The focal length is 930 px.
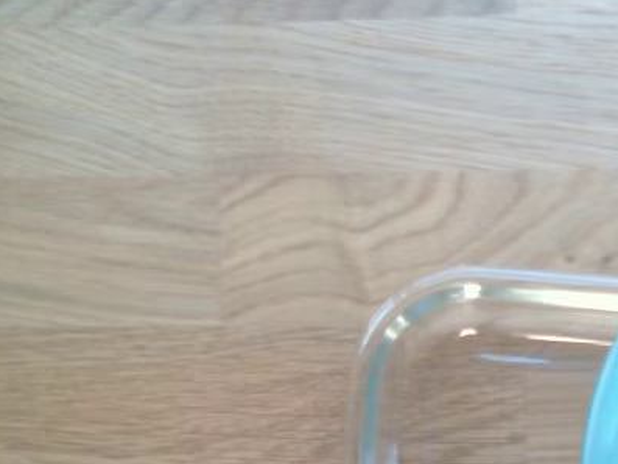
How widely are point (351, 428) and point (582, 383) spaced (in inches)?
2.99

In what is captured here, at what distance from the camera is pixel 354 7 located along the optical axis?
312mm

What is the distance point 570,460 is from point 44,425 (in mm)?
174

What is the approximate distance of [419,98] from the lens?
30.7cm

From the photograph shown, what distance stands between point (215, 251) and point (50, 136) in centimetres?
7.0

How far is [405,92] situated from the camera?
1.011ft

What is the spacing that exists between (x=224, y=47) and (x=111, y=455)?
0.142m

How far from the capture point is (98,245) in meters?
0.320

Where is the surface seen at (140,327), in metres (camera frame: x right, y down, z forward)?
(-0.056, 0.032, 0.317)

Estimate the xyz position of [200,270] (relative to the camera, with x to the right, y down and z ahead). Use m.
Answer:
(-0.036, 0.013, 0.315)

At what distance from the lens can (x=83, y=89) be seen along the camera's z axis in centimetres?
32.5

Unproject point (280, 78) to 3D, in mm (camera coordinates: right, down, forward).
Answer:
(-9, -51, 314)

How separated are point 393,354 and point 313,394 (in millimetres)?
30

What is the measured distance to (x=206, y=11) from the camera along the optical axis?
0.320 metres

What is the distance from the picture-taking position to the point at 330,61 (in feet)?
1.025

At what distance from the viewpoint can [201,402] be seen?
0.312 m

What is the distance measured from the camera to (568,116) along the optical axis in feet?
0.983

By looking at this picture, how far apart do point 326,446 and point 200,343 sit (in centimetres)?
5.4
